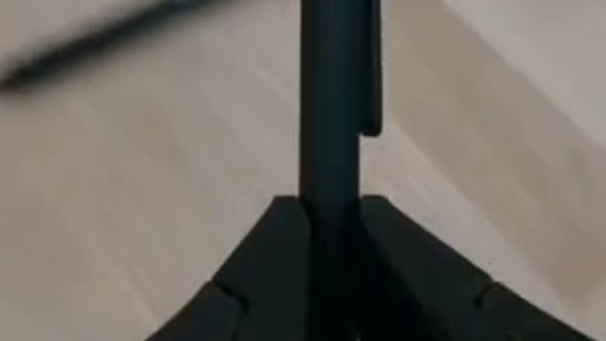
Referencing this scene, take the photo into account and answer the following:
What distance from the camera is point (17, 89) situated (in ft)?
0.672

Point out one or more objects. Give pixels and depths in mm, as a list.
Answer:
- thin black pen [331,89]: 109 mm

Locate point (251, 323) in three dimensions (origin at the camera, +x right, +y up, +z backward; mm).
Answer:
(-5, -15, -66)

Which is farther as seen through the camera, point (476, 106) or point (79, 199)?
point (476, 106)

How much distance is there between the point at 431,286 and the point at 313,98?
1.72 inches

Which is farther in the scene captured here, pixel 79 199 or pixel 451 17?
pixel 451 17

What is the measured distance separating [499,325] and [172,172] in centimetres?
14.6

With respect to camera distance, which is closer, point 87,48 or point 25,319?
point 25,319

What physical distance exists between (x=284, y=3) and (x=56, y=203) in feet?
0.334

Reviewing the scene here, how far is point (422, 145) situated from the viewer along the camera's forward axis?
21.3 cm

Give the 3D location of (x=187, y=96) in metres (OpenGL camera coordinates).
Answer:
(-0.037, 0.024, -0.211)

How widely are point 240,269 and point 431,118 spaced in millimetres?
150

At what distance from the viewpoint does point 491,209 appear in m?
0.207

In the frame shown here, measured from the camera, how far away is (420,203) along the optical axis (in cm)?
20.5

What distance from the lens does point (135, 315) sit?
0.182m

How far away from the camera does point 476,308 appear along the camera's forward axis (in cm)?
7.0

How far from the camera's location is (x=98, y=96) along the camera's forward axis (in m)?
0.207

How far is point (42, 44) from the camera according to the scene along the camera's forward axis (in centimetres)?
21.3
